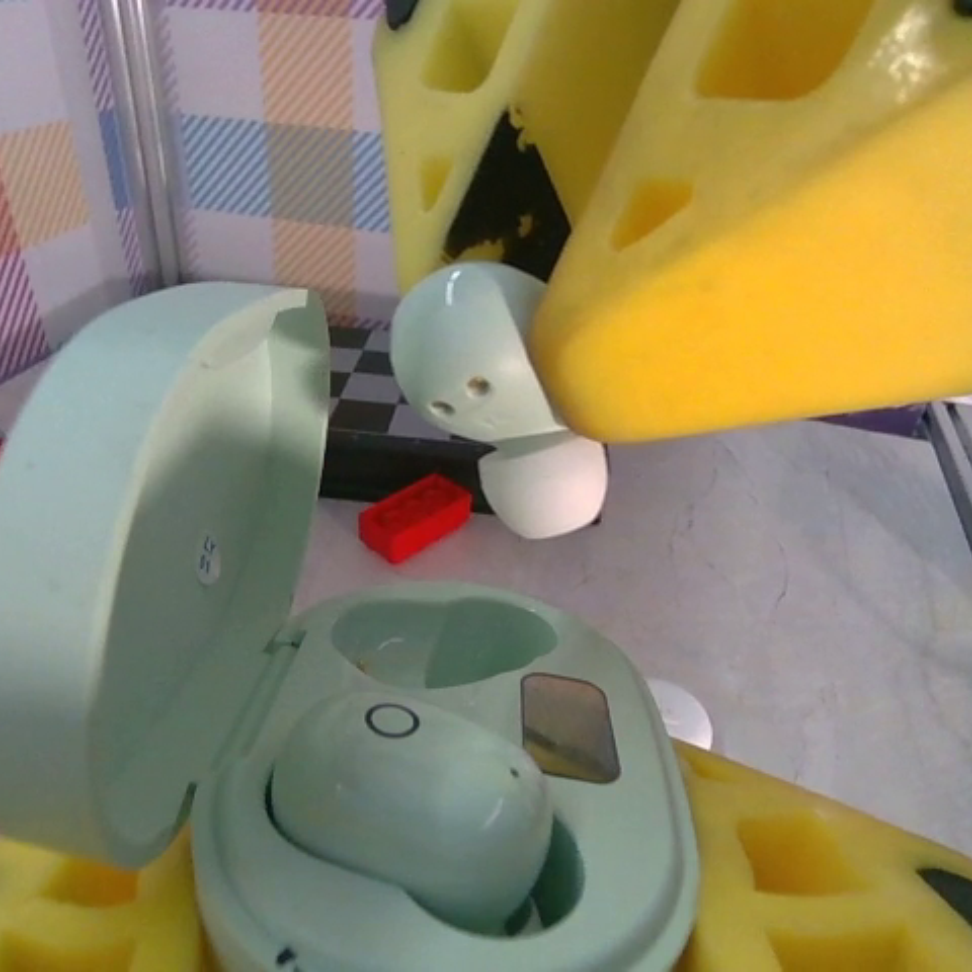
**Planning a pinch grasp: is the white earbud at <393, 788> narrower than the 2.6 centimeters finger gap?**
Yep

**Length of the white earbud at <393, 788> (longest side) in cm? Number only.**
2.1

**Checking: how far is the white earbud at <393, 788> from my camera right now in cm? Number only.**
5.5

